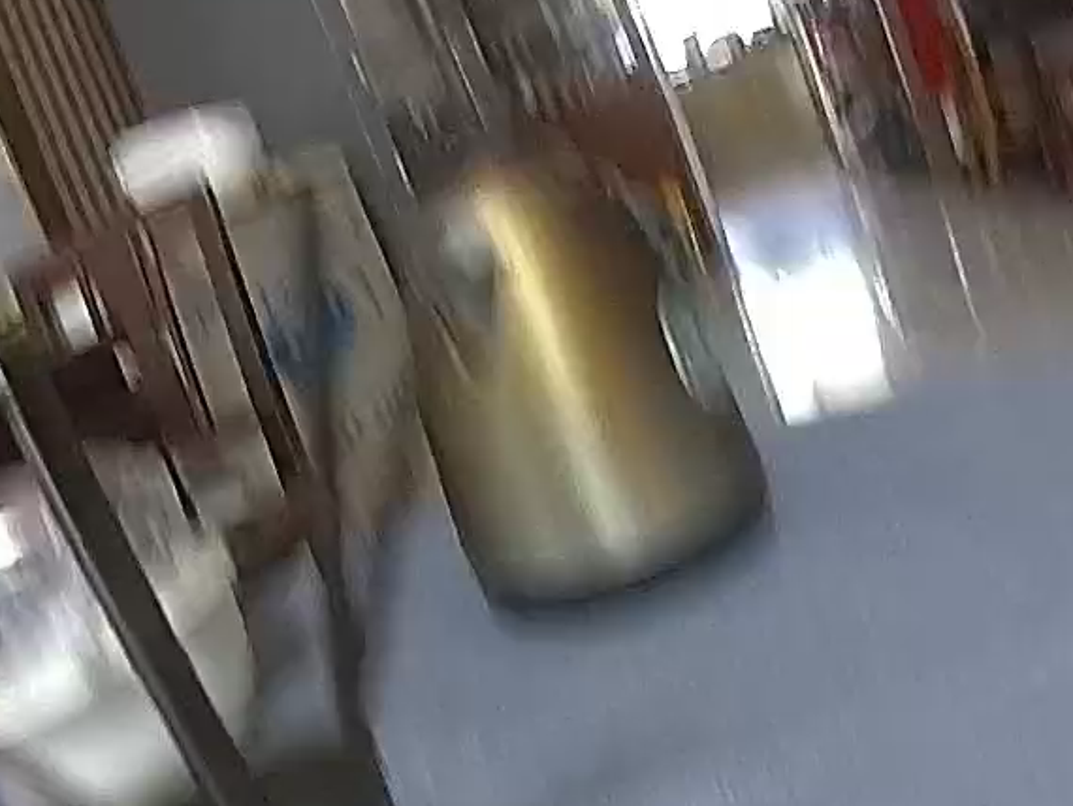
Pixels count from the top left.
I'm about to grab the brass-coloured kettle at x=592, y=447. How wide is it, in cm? Somewhere near 13.8 cm.
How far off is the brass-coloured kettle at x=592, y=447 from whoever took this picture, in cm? Roughly 51.5 cm from the viewpoint.
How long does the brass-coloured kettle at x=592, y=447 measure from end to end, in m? Estimated 0.206 m.
